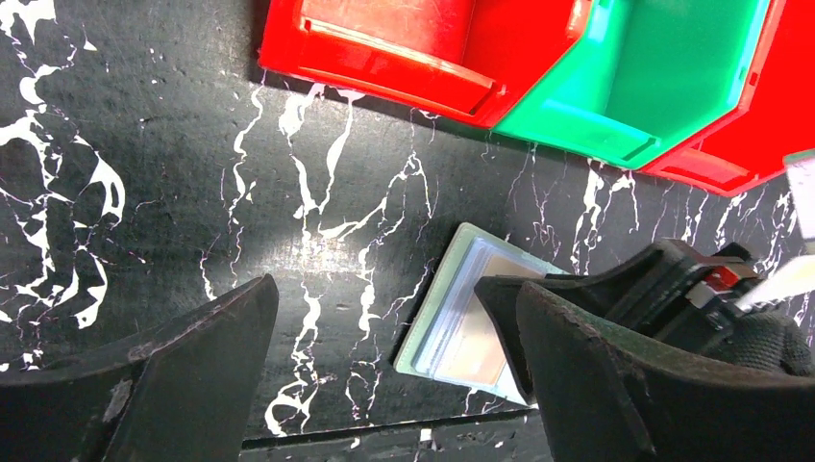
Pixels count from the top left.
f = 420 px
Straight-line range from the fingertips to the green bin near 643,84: 22.7 cm.
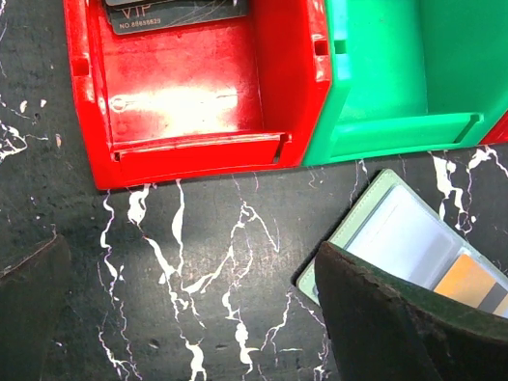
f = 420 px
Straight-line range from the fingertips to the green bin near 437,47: 23.6 cm.
